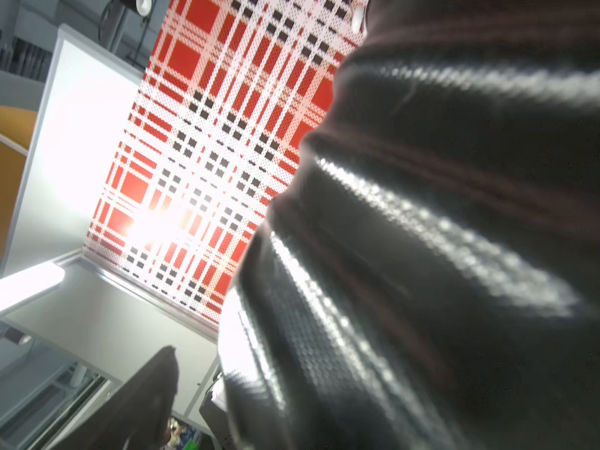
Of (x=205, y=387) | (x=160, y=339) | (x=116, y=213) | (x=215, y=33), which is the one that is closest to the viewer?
(x=205, y=387)

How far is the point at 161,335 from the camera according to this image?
0.86 meters

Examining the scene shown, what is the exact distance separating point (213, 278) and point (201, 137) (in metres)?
0.40

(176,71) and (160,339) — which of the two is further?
(160,339)

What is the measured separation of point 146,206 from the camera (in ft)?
2.40

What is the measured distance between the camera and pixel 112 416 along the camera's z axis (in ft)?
0.20

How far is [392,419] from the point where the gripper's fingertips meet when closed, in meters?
0.04

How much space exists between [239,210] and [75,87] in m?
0.54

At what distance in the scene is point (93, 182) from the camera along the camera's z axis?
2.338 ft

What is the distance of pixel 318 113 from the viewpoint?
690mm

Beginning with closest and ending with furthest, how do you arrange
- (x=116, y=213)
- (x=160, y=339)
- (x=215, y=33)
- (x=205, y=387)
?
(x=205, y=387)
(x=215, y=33)
(x=116, y=213)
(x=160, y=339)

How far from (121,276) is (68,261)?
0.14 metres

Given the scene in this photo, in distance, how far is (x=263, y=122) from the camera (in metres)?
0.69

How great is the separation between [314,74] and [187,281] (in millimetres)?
678

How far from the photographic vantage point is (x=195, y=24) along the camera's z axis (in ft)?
2.10

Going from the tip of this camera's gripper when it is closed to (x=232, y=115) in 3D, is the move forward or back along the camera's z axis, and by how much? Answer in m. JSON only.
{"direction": "forward", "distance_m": 0.593}

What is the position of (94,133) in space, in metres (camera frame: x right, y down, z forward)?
(-0.586, -0.243, 0.679)

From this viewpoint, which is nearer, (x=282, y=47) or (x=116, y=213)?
(x=282, y=47)

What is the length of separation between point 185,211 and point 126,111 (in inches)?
11.71

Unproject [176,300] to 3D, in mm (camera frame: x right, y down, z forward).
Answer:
(-405, 230, 798)

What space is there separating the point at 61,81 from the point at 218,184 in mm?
490

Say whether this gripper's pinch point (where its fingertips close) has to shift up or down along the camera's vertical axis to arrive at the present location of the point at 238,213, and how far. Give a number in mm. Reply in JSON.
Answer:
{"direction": "up", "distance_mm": 83}

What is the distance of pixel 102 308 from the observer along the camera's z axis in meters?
0.86

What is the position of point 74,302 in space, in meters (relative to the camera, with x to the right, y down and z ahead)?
(-0.810, 0.259, 0.857)

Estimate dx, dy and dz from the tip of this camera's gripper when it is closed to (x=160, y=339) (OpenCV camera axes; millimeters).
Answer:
(-492, 328, 773)

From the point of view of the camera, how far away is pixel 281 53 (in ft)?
2.15

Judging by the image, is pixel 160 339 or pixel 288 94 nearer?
pixel 288 94
